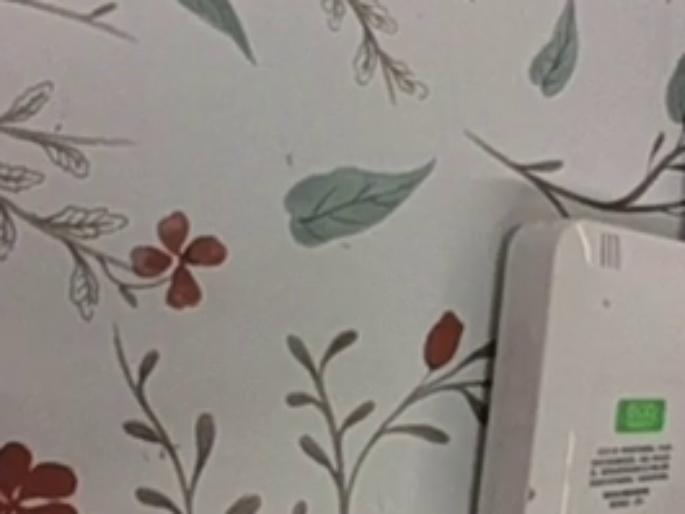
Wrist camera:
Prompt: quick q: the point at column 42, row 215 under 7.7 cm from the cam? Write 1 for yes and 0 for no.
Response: 0

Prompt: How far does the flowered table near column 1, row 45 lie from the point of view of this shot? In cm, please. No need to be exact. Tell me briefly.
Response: The flowered table near column 1, row 45 sits about 13 cm away.

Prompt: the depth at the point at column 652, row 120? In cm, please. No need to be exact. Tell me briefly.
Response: It's about 20 cm away.

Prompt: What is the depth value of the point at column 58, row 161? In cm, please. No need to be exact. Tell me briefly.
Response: The camera is 13 cm from the point at column 58, row 161.

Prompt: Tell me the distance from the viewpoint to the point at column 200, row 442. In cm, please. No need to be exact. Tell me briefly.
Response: Estimated at 14 cm.

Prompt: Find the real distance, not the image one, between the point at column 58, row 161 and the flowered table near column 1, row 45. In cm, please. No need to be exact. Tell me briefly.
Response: Looks like 2 cm.

